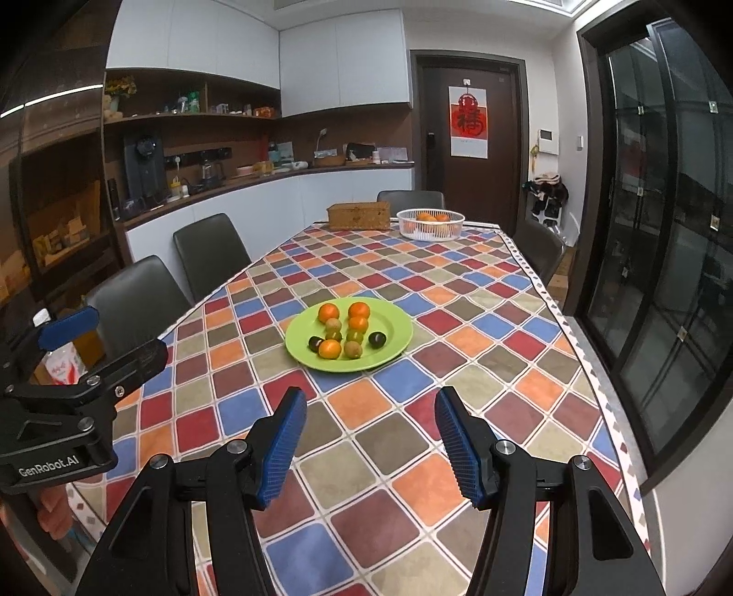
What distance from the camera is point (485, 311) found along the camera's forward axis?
0.537 metres

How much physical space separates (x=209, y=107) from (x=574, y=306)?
2.922m

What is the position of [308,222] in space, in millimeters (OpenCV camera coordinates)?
(-506, -751, 2158)

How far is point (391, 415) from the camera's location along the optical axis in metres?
0.336

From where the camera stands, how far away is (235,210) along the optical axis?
1.335 metres

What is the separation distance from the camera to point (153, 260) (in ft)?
2.563

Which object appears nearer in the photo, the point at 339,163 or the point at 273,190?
the point at 273,190

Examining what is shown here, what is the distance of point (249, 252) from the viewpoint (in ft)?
4.932

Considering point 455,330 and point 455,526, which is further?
point 455,330

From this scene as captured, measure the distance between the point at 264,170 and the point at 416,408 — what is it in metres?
2.199

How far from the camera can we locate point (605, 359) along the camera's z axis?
129.6 centimetres

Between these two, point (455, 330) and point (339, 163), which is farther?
point (339, 163)

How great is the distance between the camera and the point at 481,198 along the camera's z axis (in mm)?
2203

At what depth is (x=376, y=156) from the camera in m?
1.959

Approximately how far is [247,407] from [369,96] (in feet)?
6.763

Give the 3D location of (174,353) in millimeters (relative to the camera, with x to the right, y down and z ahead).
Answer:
(-385, 74, 455)

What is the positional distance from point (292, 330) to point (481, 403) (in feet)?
1.068

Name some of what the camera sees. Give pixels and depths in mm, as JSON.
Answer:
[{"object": "woven box", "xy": [358, 216], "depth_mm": 1066}, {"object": "green plate", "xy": [394, 330], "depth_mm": 472}, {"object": "white slatted basket", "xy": [429, 228], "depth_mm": 893}]
